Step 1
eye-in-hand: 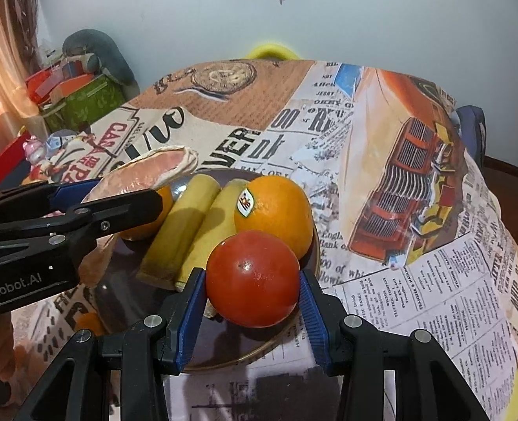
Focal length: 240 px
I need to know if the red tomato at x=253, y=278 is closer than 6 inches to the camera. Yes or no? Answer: yes
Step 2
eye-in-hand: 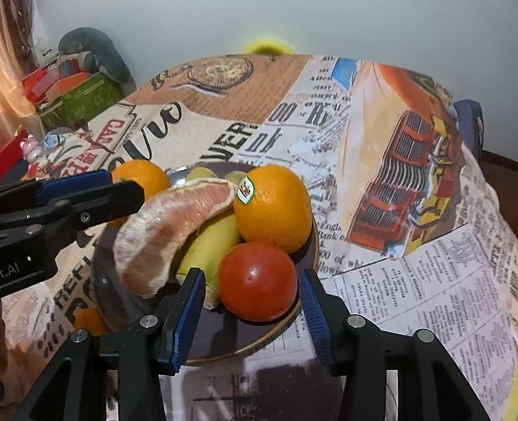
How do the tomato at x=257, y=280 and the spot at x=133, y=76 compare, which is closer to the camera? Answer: the tomato at x=257, y=280
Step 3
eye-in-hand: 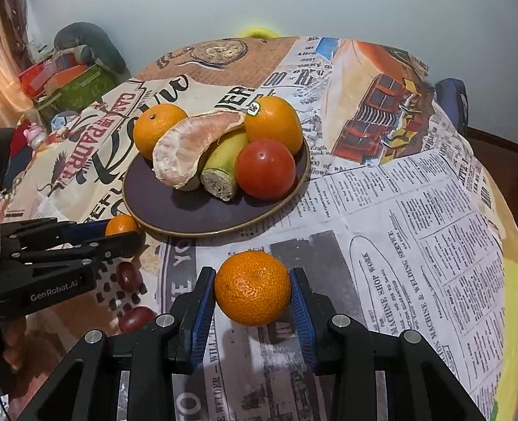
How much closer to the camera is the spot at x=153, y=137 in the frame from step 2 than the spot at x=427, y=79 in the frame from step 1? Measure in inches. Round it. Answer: 22 inches
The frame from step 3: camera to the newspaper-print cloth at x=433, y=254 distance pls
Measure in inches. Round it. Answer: 6 inches
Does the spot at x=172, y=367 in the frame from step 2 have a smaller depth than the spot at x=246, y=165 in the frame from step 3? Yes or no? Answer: yes
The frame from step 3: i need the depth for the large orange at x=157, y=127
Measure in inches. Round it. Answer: 9 inches
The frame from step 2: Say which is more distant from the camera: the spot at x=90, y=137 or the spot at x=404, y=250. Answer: the spot at x=90, y=137
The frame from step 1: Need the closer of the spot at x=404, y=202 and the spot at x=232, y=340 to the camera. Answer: the spot at x=232, y=340
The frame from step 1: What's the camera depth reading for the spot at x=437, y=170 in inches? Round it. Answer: 10 inches
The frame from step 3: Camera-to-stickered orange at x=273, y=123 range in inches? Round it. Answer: 8 inches
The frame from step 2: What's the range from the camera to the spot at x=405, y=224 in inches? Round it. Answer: 8 inches
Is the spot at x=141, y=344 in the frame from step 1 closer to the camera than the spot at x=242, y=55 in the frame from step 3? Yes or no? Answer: yes
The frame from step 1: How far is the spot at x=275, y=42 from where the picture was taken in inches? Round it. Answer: 39 inches
